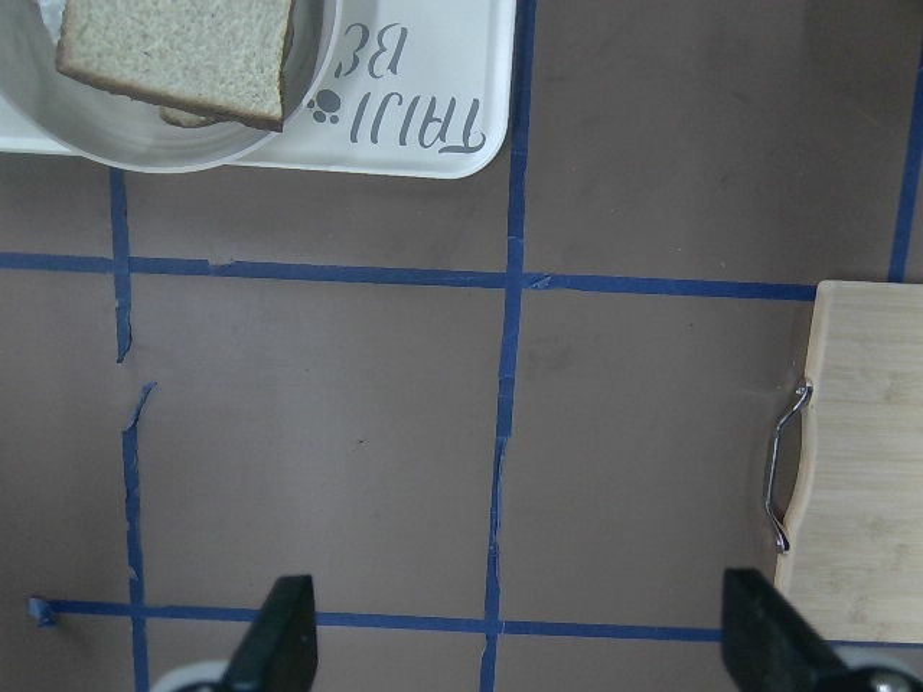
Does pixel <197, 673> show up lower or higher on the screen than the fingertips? lower
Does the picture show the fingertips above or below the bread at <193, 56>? below
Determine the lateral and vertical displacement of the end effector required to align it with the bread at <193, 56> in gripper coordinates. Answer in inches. 5.6 in left, then 7.2 in up
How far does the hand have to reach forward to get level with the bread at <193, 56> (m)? about 0.176 m
